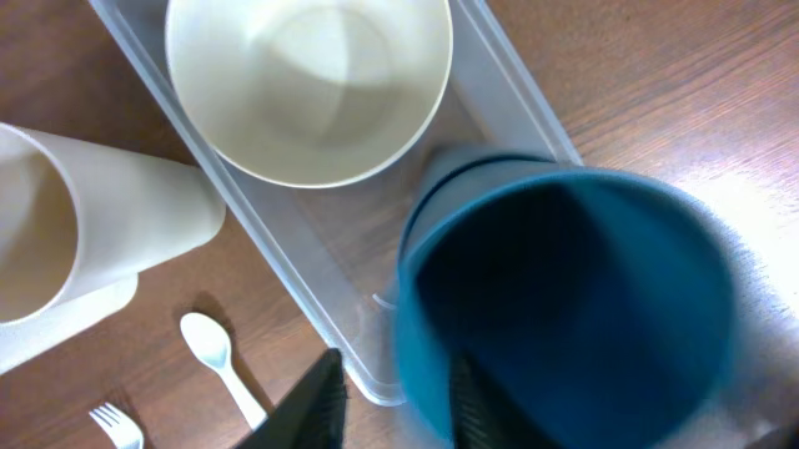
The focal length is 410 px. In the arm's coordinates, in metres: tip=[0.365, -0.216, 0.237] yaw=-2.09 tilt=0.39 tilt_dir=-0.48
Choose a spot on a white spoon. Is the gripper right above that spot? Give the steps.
White spoon: at (206, 337)
Going straight down, the gripper lands at: (404, 247)
Gap right in the picture ≈ -0.167 m
Gap up in the picture ≈ -0.078 m
Picture right, in the arm's axes = (cos(yaw), sin(yaw)) = (cos(-2.09), sin(-2.09)) = (-0.496, -0.868)
Picture up, in the arm's axes = (-sin(yaw), cos(yaw)) = (0.868, -0.496)
Move = gap right × picture right + gap up × picture up = -0.167 × (-0.496, -0.868) + (-0.078) × (0.868, -0.496) = (0.015, 0.184) m
Goal = tip + move = (0.365, -0.216) + (0.015, 0.184) = (0.380, -0.032) m
Distance to move = √(0.015² + 0.184²) = 0.185 m
Lined up (within 0.02 m)? 0.185 ≥ 0.02, so no
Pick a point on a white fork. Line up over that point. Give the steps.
White fork: at (112, 419)
Going straight down, the gripper lands at: (404, 247)
Gap right in the picture ≈ -0.256 m
Gap up in the picture ≈ -0.158 m
Picture right, in the arm's axes = (cos(yaw), sin(yaw)) = (cos(-2.09), sin(-2.09)) = (-0.496, -0.868)
Picture up, in the arm's axes = (-sin(yaw), cos(yaw)) = (0.868, -0.496)
Move = gap right × picture right + gap up × picture up = -0.256 × (-0.496, -0.868) + (-0.158) × (0.868, -0.496) = (-0.010, 0.301) m
Goal = tip + move = (0.365, -0.216) + (-0.010, 0.301) = (0.355, 0.085) m
Distance to move = √((-0.010)² + 0.301²) = 0.301 m
Already lined up (within 0.02 m)? 0.301 ≥ 0.02, so no
